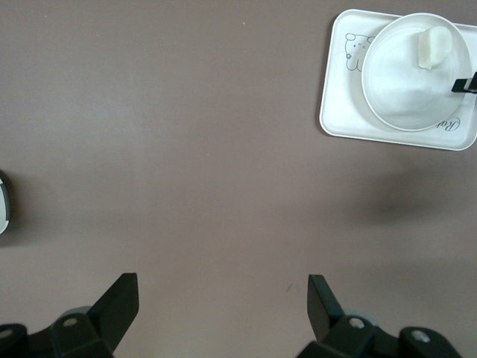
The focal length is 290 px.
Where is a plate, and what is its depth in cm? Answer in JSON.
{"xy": [411, 97], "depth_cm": 53.6}
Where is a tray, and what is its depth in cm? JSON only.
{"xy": [346, 117], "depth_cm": 53.8}
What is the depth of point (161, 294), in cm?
58.2
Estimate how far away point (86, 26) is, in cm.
50.1
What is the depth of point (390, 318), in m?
0.610
